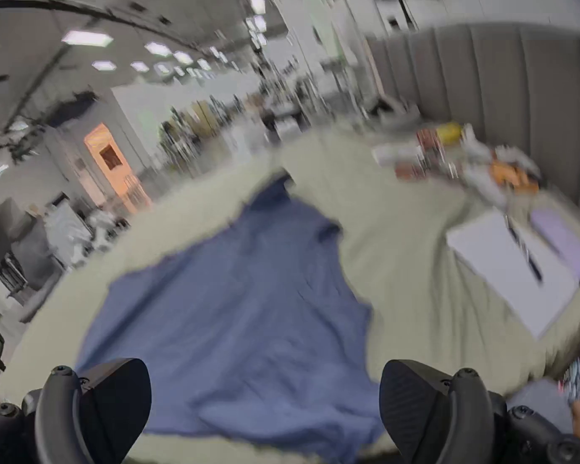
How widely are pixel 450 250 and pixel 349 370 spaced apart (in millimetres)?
239

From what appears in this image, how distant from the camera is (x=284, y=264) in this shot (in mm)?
424

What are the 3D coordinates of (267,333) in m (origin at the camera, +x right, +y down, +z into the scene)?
(-0.030, 0.144, 0.316)

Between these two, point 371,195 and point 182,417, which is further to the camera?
point 371,195

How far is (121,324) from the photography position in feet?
1.318

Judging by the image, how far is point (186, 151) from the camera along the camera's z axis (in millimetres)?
5523

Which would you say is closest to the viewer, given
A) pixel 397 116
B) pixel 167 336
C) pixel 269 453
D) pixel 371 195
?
pixel 269 453

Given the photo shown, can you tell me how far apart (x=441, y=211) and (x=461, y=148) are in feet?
1.063

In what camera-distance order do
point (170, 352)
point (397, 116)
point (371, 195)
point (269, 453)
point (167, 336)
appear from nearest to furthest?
point (269, 453), point (170, 352), point (167, 336), point (371, 195), point (397, 116)

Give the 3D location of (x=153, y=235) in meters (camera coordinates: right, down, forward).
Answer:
(-0.499, 0.003, 0.785)

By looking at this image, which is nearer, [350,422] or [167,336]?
[350,422]

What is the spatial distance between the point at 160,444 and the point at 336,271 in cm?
37.2

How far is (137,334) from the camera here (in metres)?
0.383

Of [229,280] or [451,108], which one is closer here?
[229,280]

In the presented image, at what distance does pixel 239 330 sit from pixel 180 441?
0.188 metres

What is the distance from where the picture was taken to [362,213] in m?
0.469

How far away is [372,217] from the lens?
1.467 feet

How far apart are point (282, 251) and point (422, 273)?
251 millimetres

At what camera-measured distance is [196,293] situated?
43.5 cm

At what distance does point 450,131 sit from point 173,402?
90.7cm

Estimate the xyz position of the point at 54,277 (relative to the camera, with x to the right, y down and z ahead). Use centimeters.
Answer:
(-182.2, 30.3, 121.3)

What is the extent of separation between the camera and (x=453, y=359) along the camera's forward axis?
20.3cm

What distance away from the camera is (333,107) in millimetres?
4183
